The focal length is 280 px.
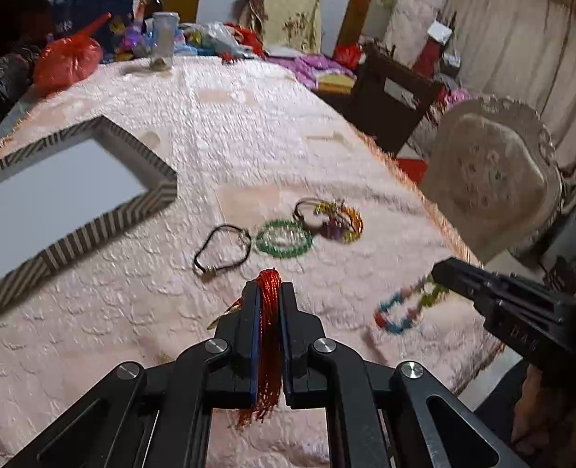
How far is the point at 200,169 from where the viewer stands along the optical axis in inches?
15.15

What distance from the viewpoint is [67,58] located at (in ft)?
1.499

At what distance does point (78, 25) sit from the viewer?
0.513 metres

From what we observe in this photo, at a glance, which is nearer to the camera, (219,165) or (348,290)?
(348,290)

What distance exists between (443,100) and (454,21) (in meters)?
1.309

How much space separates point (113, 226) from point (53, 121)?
1.208 feet

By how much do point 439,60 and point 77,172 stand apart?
12.607ft

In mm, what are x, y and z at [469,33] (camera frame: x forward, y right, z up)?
(2279, 2293, 2384)

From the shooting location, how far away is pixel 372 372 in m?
0.071

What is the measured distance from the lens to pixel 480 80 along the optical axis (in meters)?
2.399

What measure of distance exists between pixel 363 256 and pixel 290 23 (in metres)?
3.147

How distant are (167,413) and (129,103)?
0.621 m

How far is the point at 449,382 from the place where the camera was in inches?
9.86

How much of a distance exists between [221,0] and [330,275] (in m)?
3.022

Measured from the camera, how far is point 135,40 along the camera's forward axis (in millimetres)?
715

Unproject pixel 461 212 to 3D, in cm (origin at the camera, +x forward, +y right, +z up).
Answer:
(82.7, 58.4, 6.6)

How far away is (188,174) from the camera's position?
37.2cm

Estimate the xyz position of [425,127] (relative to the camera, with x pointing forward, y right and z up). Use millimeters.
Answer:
(2561, 1452, 1090)

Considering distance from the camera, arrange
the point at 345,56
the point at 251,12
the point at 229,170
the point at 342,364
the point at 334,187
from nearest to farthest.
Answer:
the point at 342,364, the point at 229,170, the point at 334,187, the point at 251,12, the point at 345,56

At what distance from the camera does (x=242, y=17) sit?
89.65 inches

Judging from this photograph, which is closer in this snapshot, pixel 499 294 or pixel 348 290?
pixel 499 294

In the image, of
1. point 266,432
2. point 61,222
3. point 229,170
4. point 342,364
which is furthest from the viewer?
point 229,170

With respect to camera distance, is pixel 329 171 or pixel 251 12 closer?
pixel 329 171
